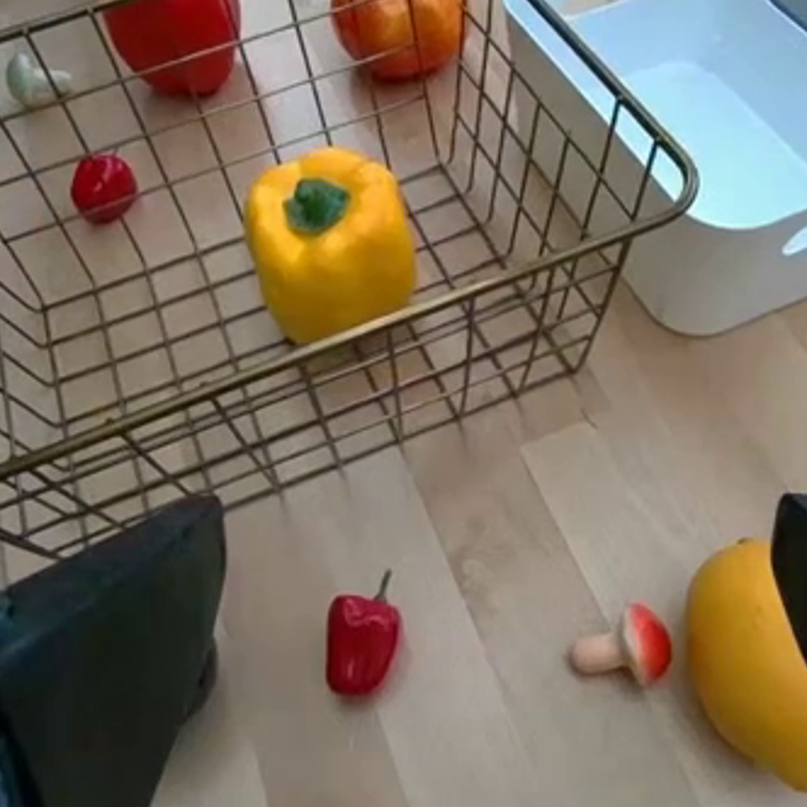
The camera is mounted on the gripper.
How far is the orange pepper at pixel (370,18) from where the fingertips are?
0.418 metres

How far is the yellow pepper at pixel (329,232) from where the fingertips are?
0.240 metres

